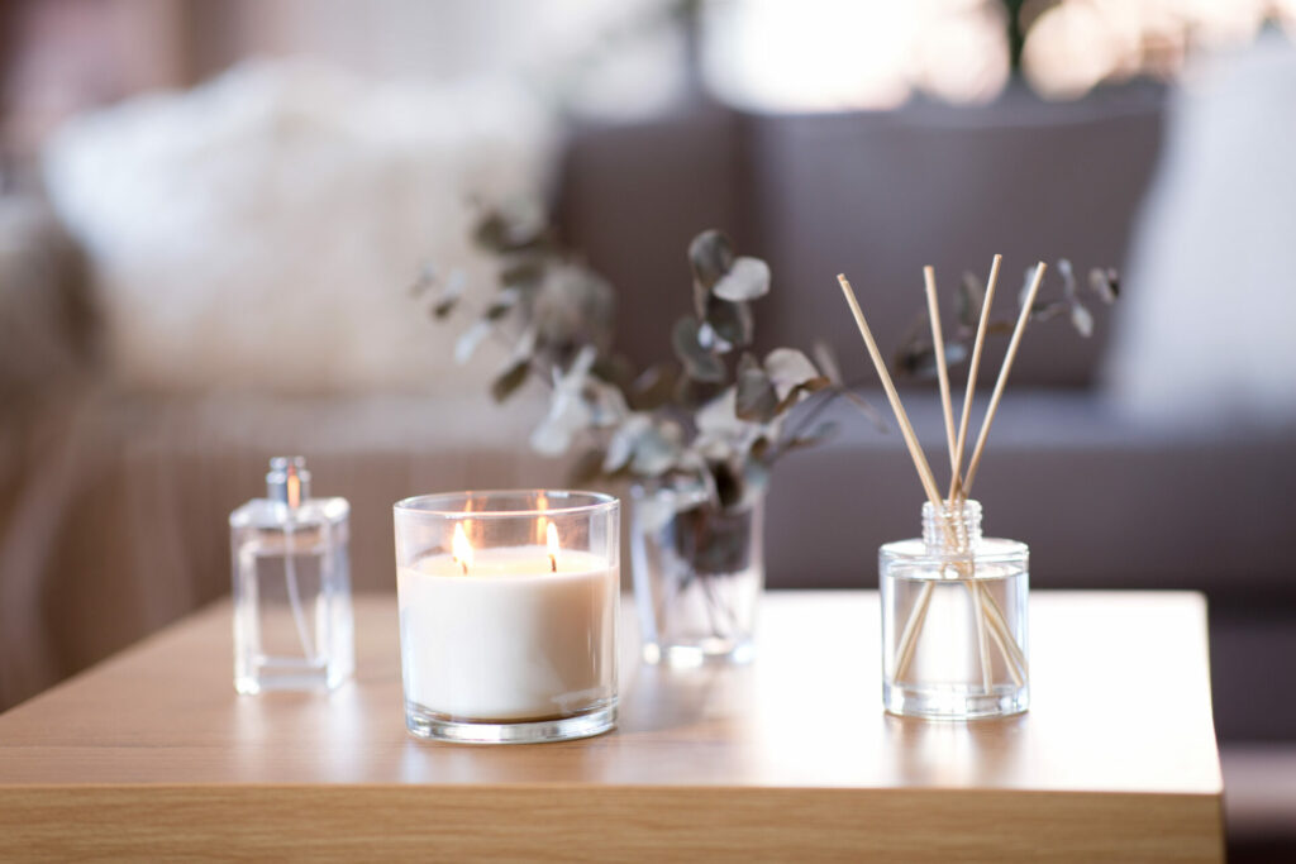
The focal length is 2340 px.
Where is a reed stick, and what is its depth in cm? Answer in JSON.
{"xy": [954, 464], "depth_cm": 102.0}
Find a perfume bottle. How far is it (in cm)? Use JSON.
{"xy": [291, 586], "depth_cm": 113.6}
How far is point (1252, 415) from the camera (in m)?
1.83
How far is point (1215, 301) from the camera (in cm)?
193.7
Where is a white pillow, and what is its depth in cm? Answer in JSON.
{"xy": [289, 224], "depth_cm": 211.0}
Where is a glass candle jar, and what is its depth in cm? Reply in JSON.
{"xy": [508, 615], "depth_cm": 97.3}
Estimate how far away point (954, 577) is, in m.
0.99
